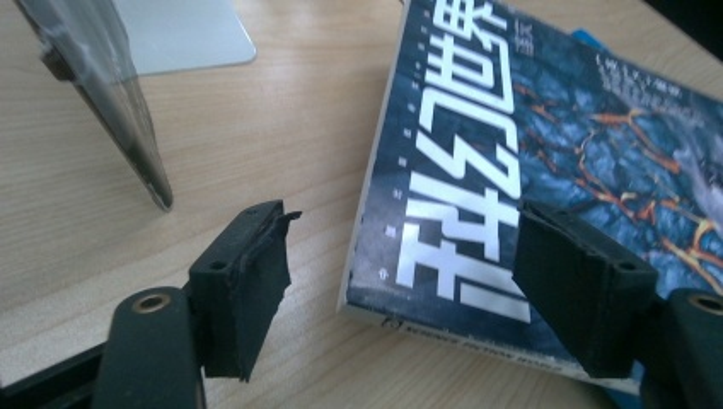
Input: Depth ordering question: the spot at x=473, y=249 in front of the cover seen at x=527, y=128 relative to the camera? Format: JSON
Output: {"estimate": true}
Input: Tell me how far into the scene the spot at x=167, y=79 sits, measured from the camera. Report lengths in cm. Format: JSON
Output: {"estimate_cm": 17.8}
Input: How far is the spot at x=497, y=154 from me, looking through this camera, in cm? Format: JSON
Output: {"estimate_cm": 13.7}
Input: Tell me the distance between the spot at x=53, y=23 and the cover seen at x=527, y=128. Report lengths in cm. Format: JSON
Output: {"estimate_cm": 15.3}
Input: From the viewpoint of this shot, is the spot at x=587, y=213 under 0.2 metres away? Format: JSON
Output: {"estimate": true}
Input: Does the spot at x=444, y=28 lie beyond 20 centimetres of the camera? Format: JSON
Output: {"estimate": false}
